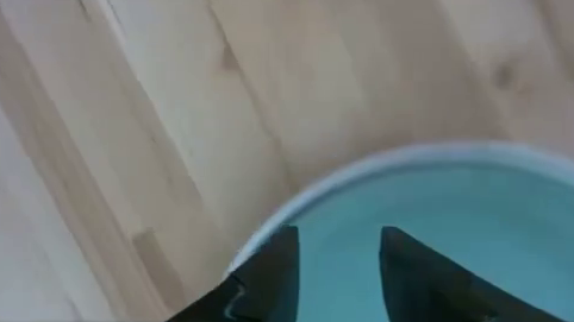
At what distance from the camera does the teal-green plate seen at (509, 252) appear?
15.1 cm
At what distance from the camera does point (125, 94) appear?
18.3 cm
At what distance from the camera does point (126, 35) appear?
18.1 cm
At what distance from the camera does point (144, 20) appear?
17.9 cm
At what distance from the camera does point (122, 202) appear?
18.7 cm
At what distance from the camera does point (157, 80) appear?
18.0 cm
